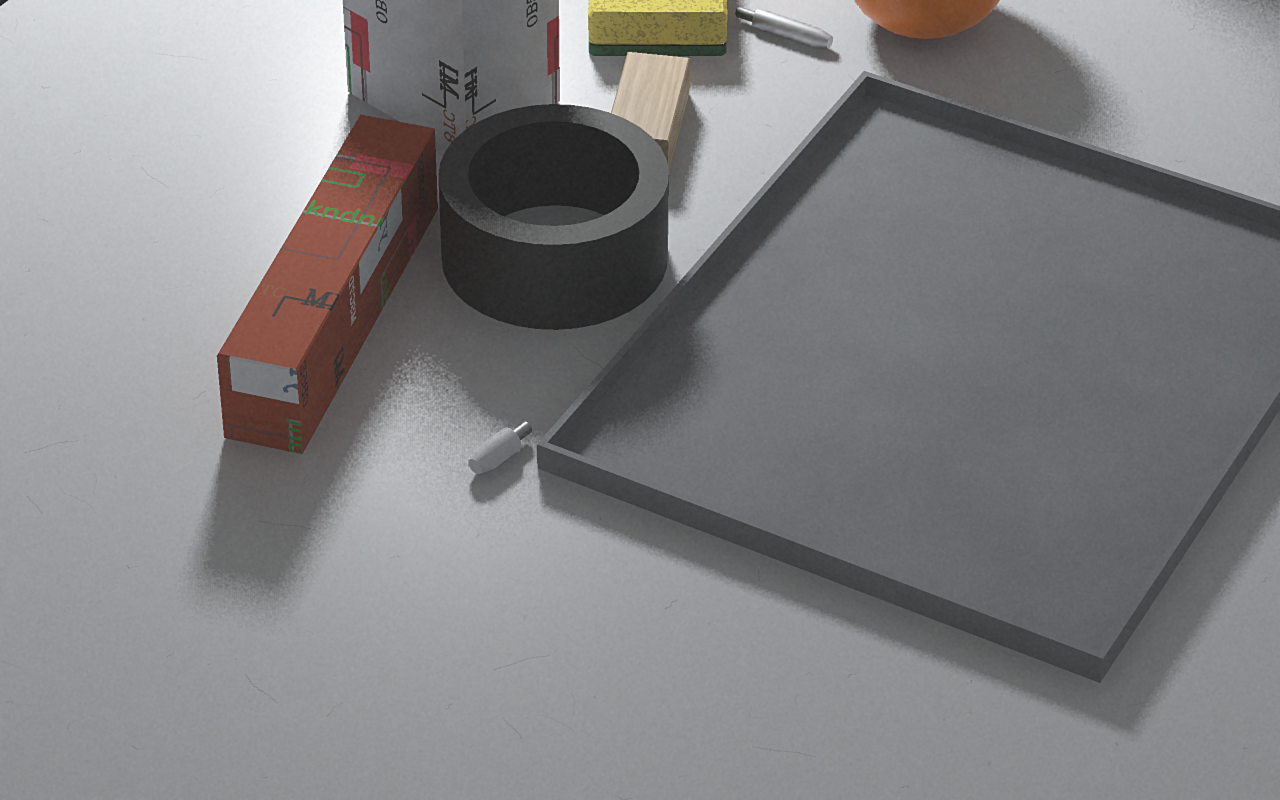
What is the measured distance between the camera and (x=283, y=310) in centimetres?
160.9

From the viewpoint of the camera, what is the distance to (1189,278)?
1.699 meters

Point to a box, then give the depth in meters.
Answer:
[328, 285], 1.622 meters

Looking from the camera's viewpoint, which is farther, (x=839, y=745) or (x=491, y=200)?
(x=491, y=200)

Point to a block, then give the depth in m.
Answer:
(654, 96), 1.770 m

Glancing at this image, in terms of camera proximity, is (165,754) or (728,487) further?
(728,487)

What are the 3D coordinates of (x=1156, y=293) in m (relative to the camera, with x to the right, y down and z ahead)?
(0.230, -0.047, 1.691)

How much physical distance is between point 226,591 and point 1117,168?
0.477m

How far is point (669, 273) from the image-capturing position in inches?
67.11

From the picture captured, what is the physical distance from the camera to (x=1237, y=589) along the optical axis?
155.2 cm

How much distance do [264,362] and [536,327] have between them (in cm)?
14.4

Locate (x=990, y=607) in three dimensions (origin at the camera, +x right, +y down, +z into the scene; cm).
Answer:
(14.2, 8.4, 153.8)

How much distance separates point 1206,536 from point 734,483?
198 mm

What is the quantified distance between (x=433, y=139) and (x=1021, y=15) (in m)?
0.325

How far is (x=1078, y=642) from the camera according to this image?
1523 millimetres

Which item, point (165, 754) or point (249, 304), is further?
point (249, 304)

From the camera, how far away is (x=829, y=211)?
5.691 feet

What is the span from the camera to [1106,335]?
1.669 m

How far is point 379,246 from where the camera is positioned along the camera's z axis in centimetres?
166.0
